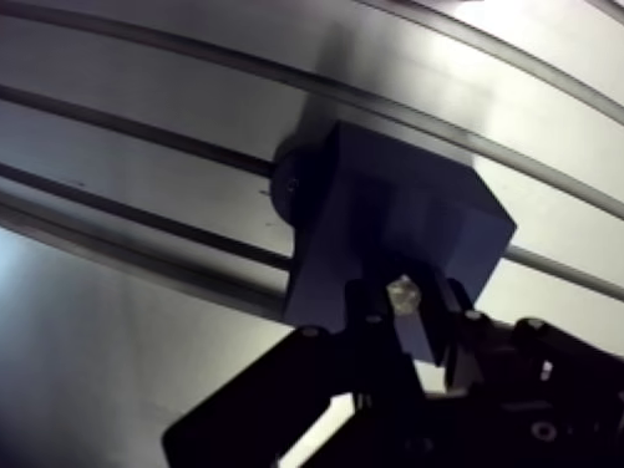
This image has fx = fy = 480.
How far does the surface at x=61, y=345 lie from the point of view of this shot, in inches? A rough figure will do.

Its depth is about 12 inches.

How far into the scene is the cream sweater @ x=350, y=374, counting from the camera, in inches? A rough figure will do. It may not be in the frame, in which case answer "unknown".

unknown

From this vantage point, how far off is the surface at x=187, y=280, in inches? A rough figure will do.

That's 11 inches.

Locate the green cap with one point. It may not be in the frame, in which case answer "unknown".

unknown

